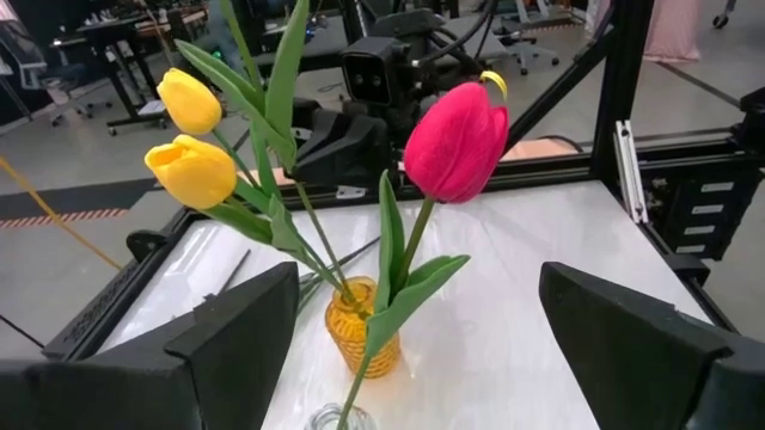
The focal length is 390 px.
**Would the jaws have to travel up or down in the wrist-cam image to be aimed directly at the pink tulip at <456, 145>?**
up

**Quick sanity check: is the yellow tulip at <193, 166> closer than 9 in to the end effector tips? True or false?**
true

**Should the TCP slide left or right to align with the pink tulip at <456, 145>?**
right

